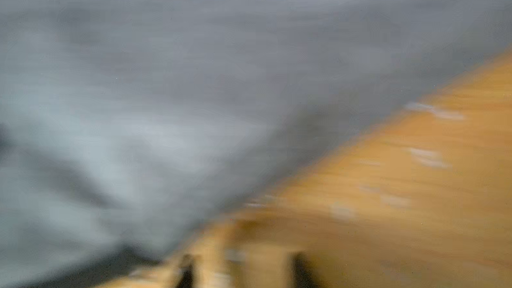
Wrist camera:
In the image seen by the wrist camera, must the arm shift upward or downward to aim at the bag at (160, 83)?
Up.
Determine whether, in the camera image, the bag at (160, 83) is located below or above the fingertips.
Above.
